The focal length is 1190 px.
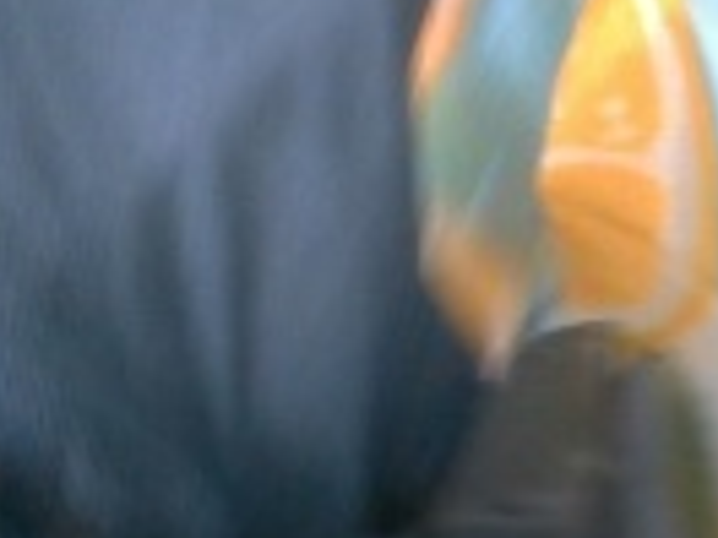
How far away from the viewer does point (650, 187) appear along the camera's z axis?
0.308 feet

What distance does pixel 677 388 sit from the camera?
9.4 cm

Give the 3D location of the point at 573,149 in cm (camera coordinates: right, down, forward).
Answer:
(1.8, -1.0, 9.9)

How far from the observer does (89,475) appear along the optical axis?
262mm

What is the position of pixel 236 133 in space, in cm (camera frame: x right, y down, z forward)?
(-2.3, -2.8, 26.1)

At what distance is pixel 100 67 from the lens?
269 mm

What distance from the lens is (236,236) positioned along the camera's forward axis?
0.26 m

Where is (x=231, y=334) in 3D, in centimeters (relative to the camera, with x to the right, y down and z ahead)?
(-2.5, 1.4, 26.7)

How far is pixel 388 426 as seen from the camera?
0.28 meters

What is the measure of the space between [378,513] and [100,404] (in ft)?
0.22

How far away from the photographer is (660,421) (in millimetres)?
94

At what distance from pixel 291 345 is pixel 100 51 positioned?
0.07m

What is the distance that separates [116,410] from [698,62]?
0.20 m

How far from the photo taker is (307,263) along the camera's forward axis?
0.26 meters

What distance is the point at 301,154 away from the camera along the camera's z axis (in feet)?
0.85
